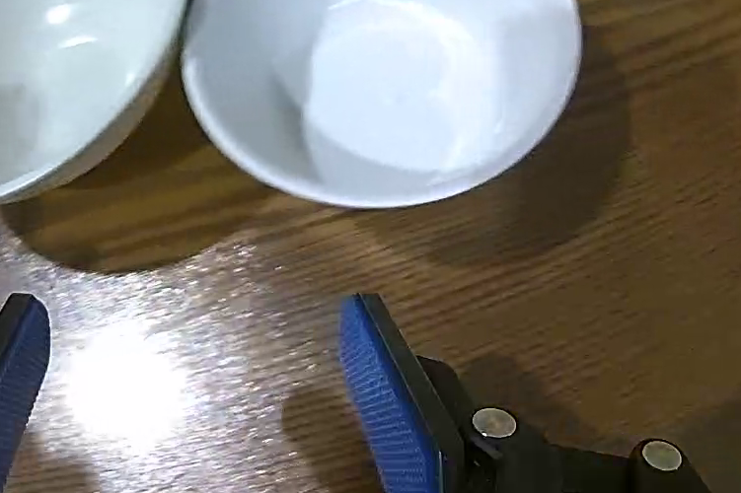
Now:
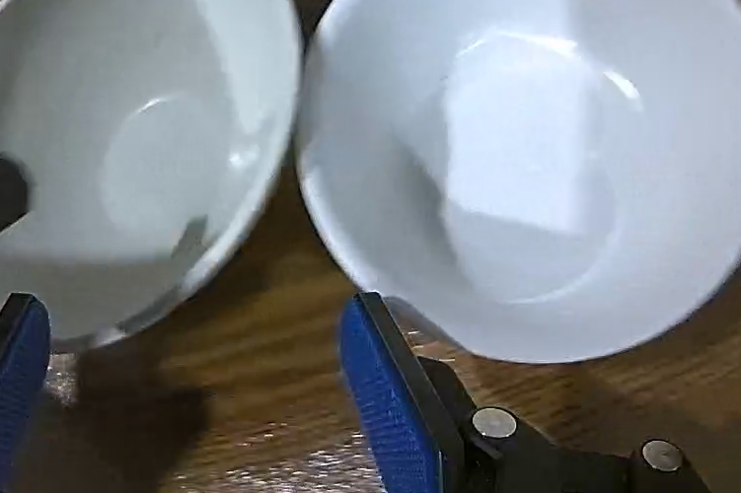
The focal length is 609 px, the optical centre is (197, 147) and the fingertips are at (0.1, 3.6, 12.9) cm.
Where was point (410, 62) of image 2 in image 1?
[286, 13]
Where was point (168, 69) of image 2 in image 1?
[85, 16]
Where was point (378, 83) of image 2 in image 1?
[257, 26]
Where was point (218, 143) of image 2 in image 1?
[121, 76]
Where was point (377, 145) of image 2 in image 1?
[255, 76]
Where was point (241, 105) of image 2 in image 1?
[141, 46]
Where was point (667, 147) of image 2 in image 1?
[498, 85]
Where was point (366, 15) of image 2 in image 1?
out of view
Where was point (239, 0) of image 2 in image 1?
out of view
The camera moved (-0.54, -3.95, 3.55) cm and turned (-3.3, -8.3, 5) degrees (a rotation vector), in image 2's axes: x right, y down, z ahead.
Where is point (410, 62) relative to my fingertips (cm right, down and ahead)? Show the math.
In image 1: (286, 13)
Lens distortion: small
Without the rotation = (286, 13) rotated by (3.3, 8.3, -5) degrees = (366, -41)
Disparity in y = -41 − 62 = -103 px
Pixels from centre = -41 − 147 = -188 px
Depth = (focal length × move down − pixels from centre × move ahead) ÷ disparity = (609 × (-3.95) − (-188) × 3.55) ÷ (-103) = (-2405.55 − (-667.4)) ÷ (-103) = -1738.15 ÷ (-103) = 16.9 cm
Right of the camera ≈ 6.2 cm
Down from the camera ≈ -2.5 cm
From the fingertips = (right, down, depth) − fingertips = (6.2, -2.5, 16.9) − (0.1, 3.6, 12.9) = (6.1, -6.1, 4.0) cm
Would the fingertips close on that exact spot? no
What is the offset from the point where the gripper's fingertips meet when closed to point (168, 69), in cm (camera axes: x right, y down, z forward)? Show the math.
In image 1: (85, 16)
Lens distortion: small
Without the rotation = (85, 16) rotated by (3.3, 8.3, -5) degrees = (161, -12)
Disparity in y = -12 − 69 = -81 px
Pixels from centre = -12 − 147 = -159 px
Depth = (focal length × move down − pixels from centre × move ahead) ÷ disparity = (609 × (-3.95) − (-159) × 3.55) ÷ (-81) = (-2405.55 − (-564.45)) ÷ (-81) = -1841.1 ÷ (-81) = 22.7 cm
Right of the camera = (x − centre x) × depth ÷ focal length = (168 − 197) × 22.7 ÷ 609 = -1.1 cm
Down from the camera = (y − centre y) × depth ÷ focal length = (69 − 147) × 22.7 ÷ 609 = -2.9 cm
From the fingertips = (right, down, depth) − fingertips = (-1.1, -2.9, 22.7) − (0.1, 3.6, 12.9) = (-1.2, -6.5, 9.8) cm
Would the fingertips close on that exact spot? no
